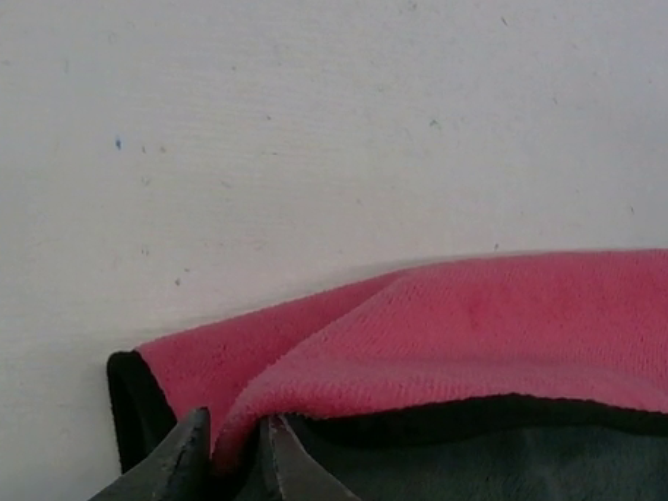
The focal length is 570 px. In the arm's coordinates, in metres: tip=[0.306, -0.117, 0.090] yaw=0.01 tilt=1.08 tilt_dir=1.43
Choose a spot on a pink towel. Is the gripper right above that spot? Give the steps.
Pink towel: pixel (598, 339)
Where the gripper would land: (233, 417)
Error right in the picture ≈ 0.158 m
Error up in the picture ≈ 0.036 m
Picture right, in the arm's axes = (cos(yaw), sin(yaw)) = (cos(0.01), sin(0.01)) = (1.000, 0.010)
Picture up, in the arm's axes = (-sin(yaw), cos(yaw)) = (-0.010, 1.000)
Move = error right * picture right + error up * picture up = 0.158 * (1.000, 0.010) + 0.036 * (-0.010, 1.000) = (0.158, 0.038) m
Target = tip + move = (0.306, -0.117) + (0.158, 0.038) = (0.464, -0.079) m
Distance to move = sqrt(0.158^2 + 0.038^2) = 0.163 m
Lined up (within 0.02 m)? 0.163 >= 0.02, so no
